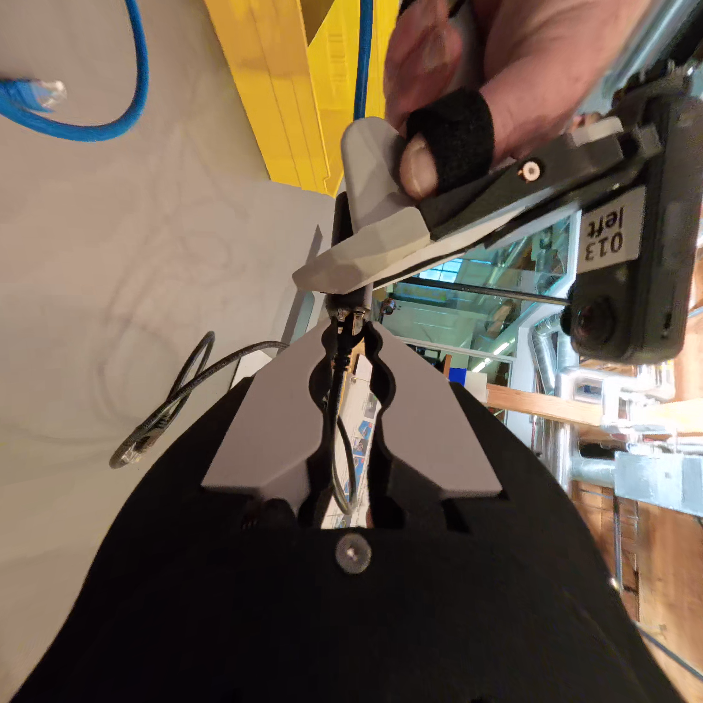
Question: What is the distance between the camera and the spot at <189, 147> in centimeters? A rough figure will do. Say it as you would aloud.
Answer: Thirty centimetres.

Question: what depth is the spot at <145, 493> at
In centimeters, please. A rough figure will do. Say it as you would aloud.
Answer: Six centimetres.

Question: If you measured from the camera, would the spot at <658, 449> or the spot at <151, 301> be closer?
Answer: The spot at <151, 301>.

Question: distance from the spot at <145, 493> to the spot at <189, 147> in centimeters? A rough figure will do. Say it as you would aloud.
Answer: Thirty-five centimetres.

